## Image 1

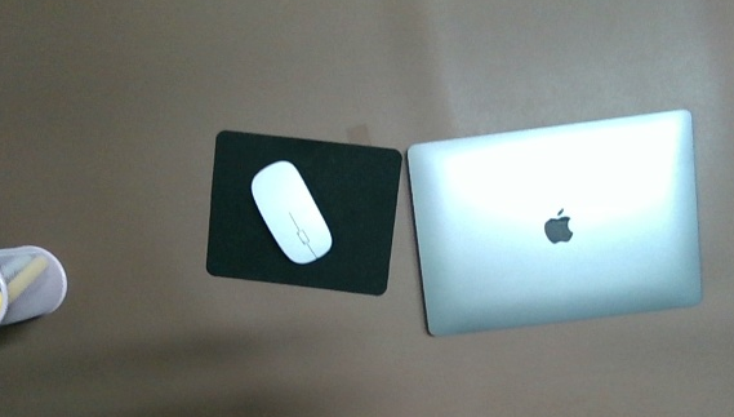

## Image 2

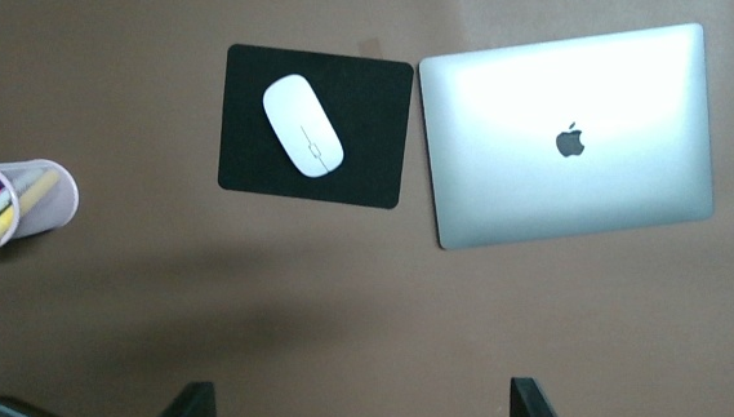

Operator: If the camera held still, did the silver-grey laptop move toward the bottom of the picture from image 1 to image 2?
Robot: no
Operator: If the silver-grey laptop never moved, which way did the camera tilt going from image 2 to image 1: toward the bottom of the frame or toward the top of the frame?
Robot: toward the top of the frame
